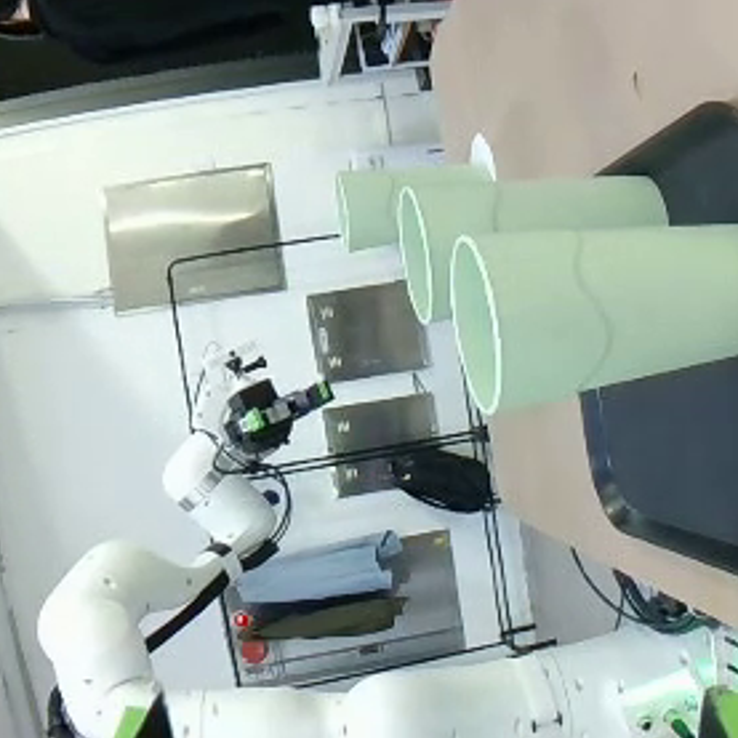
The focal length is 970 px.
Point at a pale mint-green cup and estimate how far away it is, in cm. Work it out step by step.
Position in the image: (563, 315)
Edge pixels: (606, 231), (633, 380)
Size in the image = sqrt((633 - 606)^2 + (380 - 231)^2) = 151 px
Real size ≈ 7.2 cm
Depth = focal length * real size / size in the image = 970 * 7.2 / 151 = 46.3 cm
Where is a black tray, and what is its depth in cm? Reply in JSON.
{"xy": [707, 451], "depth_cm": 58.3}
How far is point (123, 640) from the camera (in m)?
1.020
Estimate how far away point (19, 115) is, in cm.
416.3
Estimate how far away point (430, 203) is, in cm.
54.4
